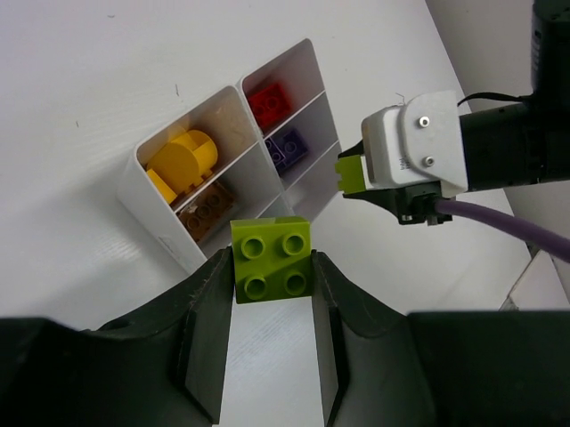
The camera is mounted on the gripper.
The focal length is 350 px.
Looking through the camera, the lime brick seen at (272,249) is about 14 centimeters away.
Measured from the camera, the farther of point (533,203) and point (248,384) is point (533,203).
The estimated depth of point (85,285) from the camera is 30 centimeters.
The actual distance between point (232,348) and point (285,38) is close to 39 centimeters.
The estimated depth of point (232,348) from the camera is 37 centimeters.
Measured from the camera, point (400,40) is 60 centimeters away.
